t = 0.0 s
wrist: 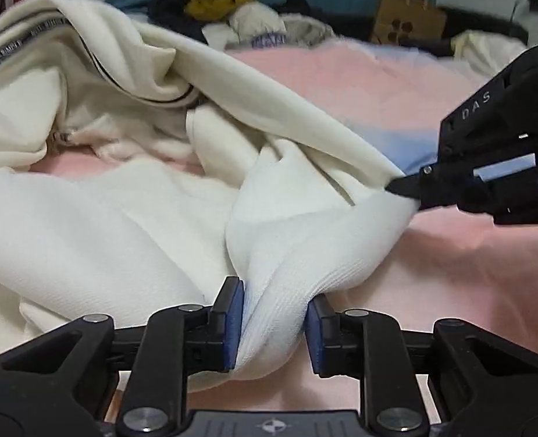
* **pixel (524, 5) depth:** 1449 mm
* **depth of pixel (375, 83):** 684 mm
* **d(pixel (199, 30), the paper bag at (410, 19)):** 967 mm
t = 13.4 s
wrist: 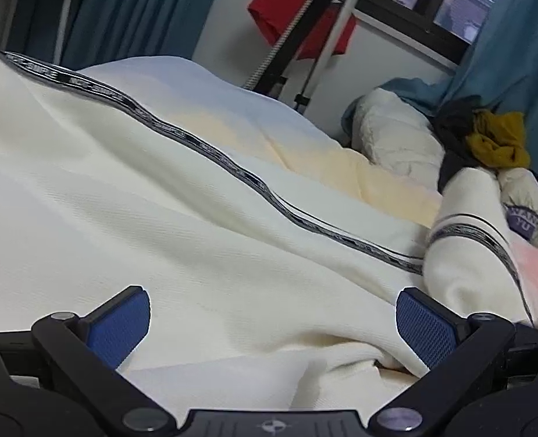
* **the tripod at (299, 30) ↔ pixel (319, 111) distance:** 812 mm
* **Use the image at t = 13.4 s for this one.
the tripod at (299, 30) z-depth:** 914 mm
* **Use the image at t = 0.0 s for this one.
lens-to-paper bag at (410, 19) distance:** 1662 mm
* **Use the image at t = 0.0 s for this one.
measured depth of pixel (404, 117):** 585 mm
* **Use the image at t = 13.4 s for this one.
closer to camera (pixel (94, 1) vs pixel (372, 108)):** pixel (372, 108)
